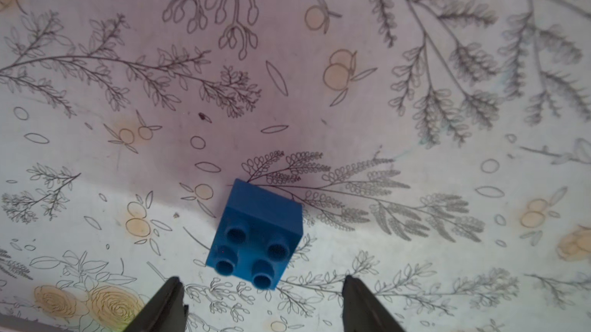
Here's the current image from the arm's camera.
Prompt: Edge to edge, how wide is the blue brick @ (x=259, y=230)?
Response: Approximately 2.9 centimetres

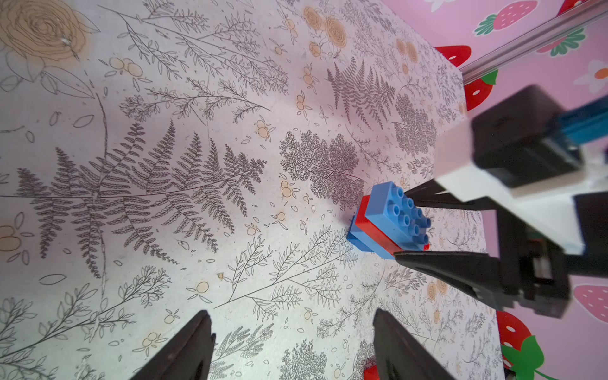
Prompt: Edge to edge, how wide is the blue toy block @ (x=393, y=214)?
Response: Approximately 3.9 centimetres

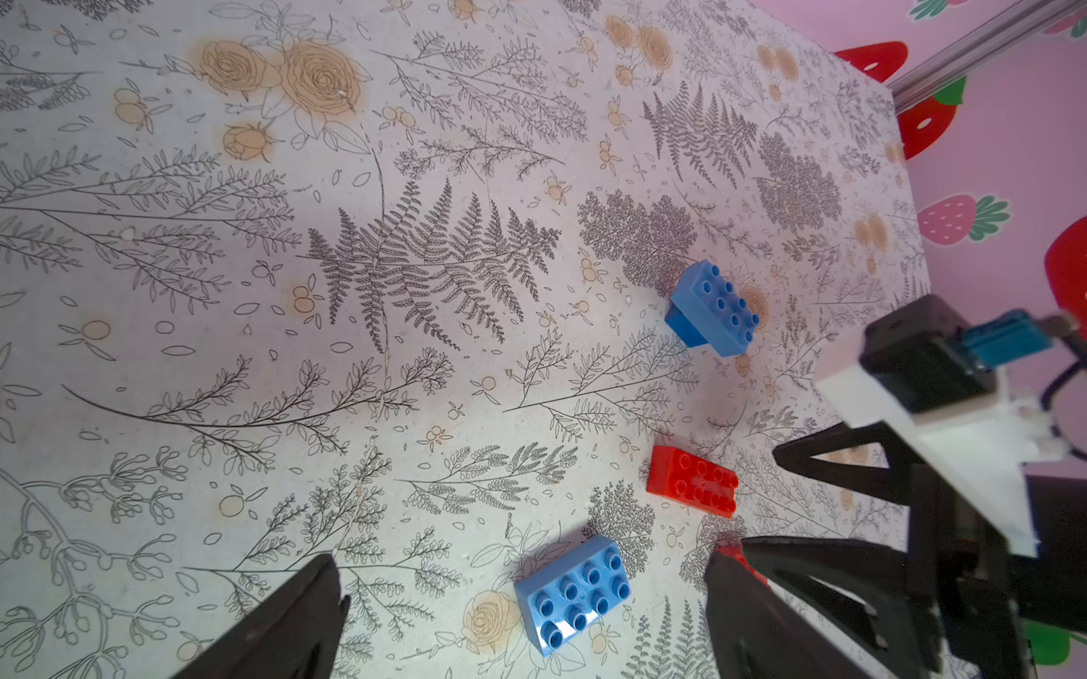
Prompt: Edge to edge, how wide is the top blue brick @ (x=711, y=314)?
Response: Approximately 6.9 centimetres

